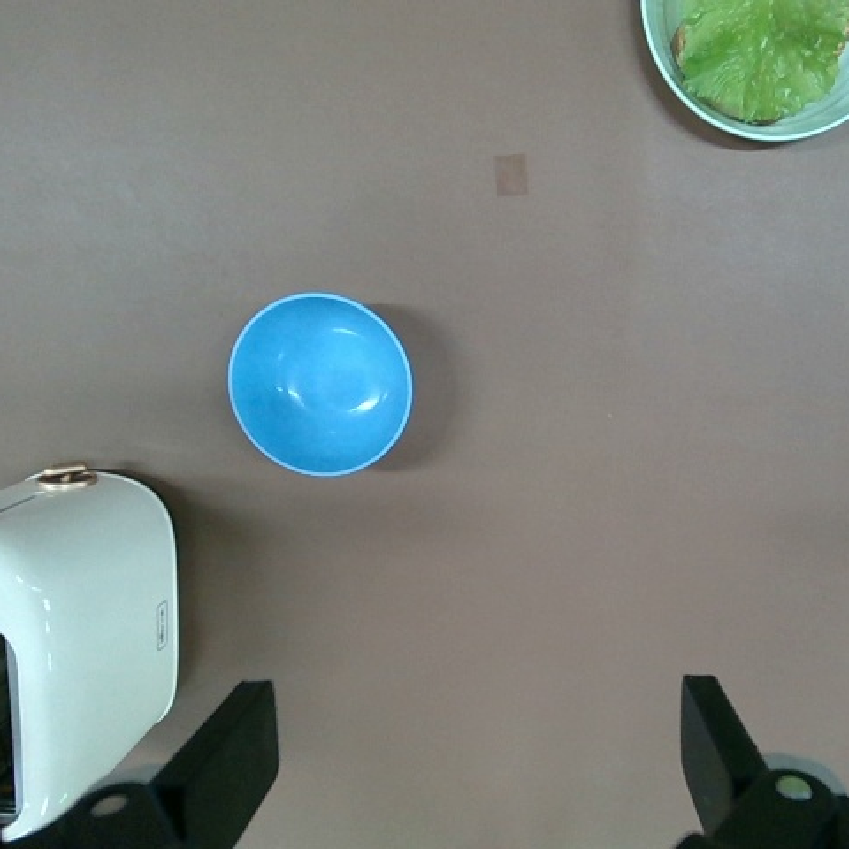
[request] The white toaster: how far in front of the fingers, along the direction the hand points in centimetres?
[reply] about 26.6 centimeters
